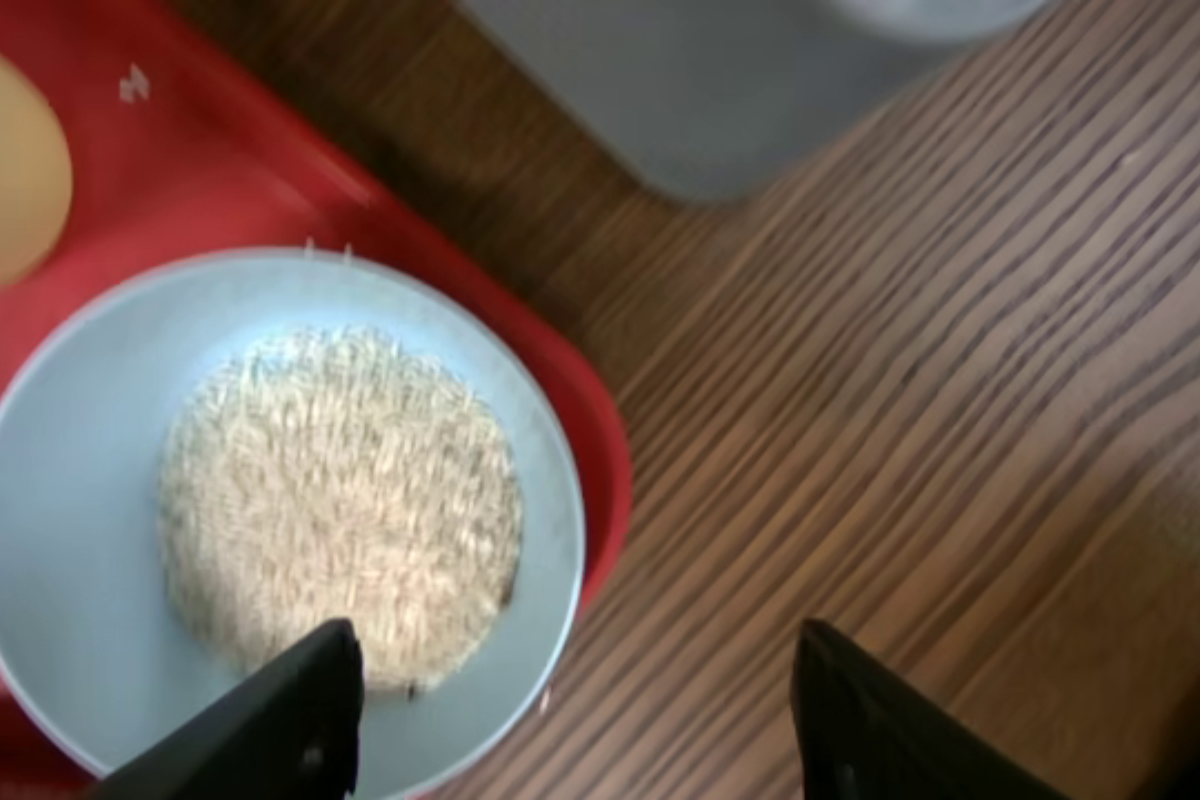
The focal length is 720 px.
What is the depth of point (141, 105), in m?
0.172
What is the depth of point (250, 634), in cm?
17.6
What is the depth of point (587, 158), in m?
0.189
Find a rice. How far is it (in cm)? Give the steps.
Position in the image: (343, 507)
Opposite edges: (160, 477), (518, 532)
Apparent span = √((518 - 160)² + (532 - 477)²) = 362 px
Real span ≈ 8.7 cm
Distance = focal length × real span / apparent span = 720 × 8.7 / 362 = 17.3 cm
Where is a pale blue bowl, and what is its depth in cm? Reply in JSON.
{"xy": [110, 674], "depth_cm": 15.5}
